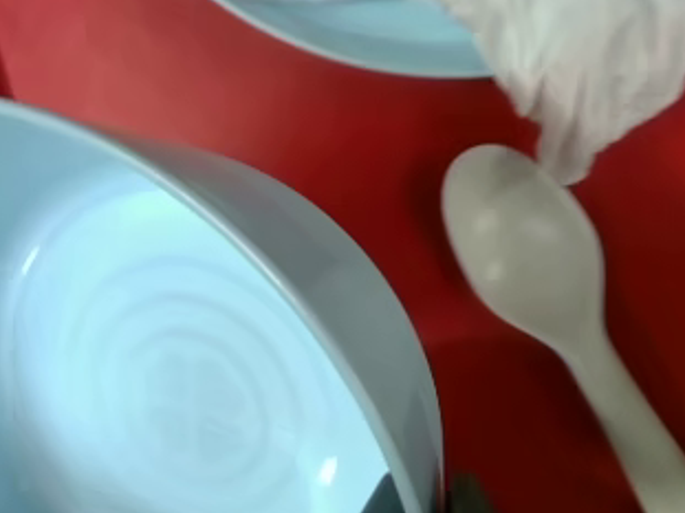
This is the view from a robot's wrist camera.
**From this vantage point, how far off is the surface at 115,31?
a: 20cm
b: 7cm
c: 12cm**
a

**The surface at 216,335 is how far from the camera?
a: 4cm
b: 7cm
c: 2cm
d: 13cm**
d

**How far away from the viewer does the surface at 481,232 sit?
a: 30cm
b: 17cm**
b

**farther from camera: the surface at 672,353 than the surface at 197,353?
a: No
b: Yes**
b

